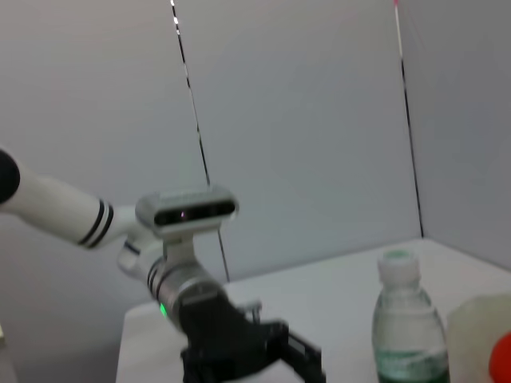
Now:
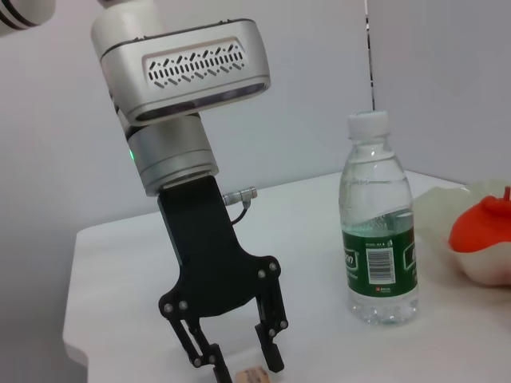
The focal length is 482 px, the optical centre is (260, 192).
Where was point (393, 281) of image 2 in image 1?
out of view
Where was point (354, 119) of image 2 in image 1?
[383, 263]
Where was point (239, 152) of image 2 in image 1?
[279, 228]
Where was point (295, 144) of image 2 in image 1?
[334, 219]
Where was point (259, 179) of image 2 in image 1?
[298, 254]
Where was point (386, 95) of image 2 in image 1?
[425, 170]
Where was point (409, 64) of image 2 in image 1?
[448, 144]
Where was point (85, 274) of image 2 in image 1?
[130, 372]
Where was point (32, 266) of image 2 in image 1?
[82, 345]
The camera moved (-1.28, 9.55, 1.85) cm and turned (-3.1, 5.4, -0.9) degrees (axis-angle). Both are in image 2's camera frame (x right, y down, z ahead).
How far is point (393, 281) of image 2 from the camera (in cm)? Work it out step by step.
Match in image 1: out of view, so can't triangulate
Depth by eye ≈ 39.7 cm
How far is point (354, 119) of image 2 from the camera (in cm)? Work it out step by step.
Match in image 1: (383, 263)
Lens distortion: small
Corrected for the turn = (383, 263) rotated by (3.1, -5.4, 0.9) degrees = (334, 237)
Parallax in y = 237 - 119 = 118 px
Pixels from centre = 237 - 192 = 45 px
Depth = (focal length * move down - pixels from centre * move ahead) / parallax = (482 * 9.55 - 45 * 1.85) / 118 = (4603.1 - 83.25) / 118 = 4519.85 / 118 = 38.3 cm
